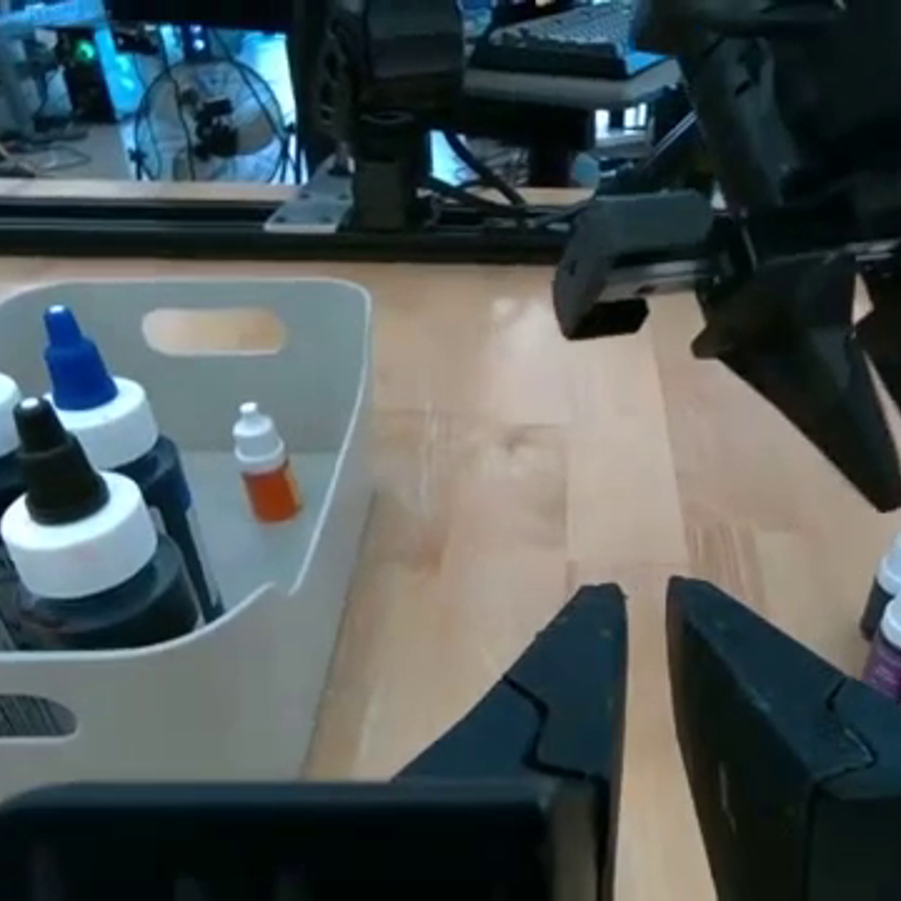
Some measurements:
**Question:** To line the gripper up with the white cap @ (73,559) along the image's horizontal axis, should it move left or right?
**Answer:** left

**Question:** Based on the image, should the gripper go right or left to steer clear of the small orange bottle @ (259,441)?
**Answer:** right

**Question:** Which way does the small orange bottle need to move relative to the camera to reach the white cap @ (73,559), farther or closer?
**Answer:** closer

